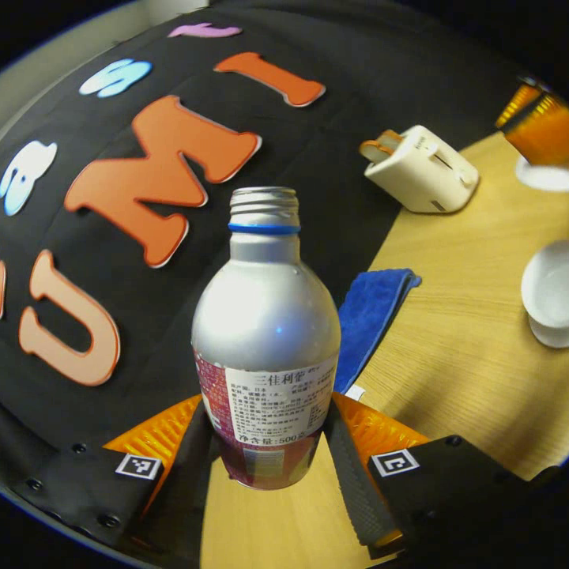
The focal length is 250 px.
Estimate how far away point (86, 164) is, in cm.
40.7
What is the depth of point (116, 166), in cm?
41.4
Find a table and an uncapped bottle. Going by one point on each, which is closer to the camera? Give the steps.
Table: at (469, 371), depth ≈ 18.0 cm
Uncapped bottle: at (265, 333), depth ≈ 8.1 cm
Comparison: 8.1 < 18.0
Answer: uncapped bottle
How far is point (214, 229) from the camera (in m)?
0.47
